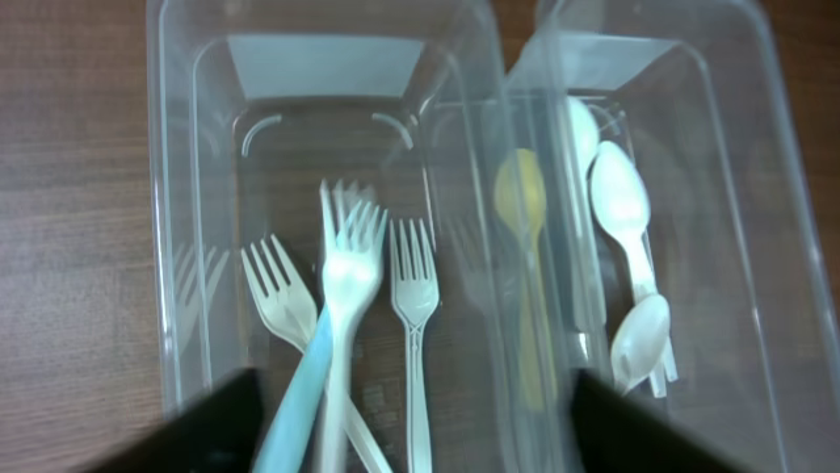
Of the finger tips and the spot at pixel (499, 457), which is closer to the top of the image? the finger tips
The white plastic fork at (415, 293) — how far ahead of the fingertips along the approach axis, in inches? 5.7
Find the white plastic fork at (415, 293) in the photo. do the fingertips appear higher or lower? lower
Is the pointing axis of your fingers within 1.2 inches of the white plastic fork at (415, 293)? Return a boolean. false
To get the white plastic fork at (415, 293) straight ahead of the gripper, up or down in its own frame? down
